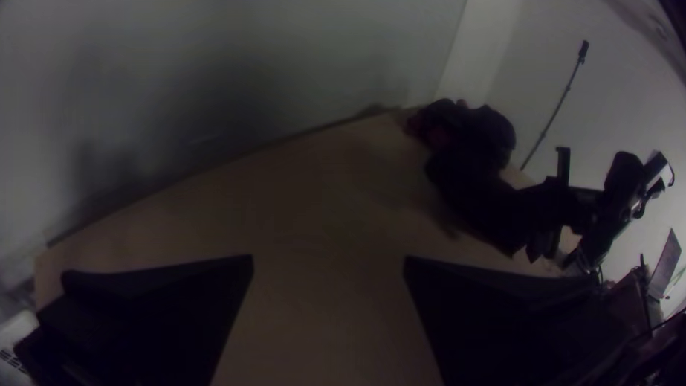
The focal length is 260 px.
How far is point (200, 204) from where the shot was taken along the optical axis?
38.1 centimetres

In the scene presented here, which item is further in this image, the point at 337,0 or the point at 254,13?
the point at 337,0

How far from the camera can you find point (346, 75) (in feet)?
2.28

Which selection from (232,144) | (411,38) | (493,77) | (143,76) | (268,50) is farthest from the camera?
(493,77)

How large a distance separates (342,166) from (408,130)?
276mm

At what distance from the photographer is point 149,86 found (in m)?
0.35

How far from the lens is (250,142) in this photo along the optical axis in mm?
625

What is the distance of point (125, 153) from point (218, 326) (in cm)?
53.4

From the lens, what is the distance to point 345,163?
1.723 ft

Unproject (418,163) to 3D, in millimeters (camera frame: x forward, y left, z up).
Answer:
(577, -177, 69)

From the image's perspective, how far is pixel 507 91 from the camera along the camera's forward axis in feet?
4.46

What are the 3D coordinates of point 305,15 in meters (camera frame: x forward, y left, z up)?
(0.477, 0.079, 0.405)

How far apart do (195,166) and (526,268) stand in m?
0.78

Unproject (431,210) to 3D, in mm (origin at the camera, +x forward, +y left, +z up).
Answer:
(476, -172, -34)

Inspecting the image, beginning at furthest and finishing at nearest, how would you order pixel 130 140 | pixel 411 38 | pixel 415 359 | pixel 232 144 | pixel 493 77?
pixel 493 77 > pixel 411 38 > pixel 232 144 > pixel 130 140 > pixel 415 359

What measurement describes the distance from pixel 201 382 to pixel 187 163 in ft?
1.91

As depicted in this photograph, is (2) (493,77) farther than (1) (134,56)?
Yes

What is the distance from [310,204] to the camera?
0.43 meters

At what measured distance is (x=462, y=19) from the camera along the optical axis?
859 mm

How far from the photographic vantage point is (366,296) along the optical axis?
33.3 centimetres

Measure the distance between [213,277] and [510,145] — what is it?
0.79m

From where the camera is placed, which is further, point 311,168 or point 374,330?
point 311,168

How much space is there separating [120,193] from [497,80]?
205.4 cm
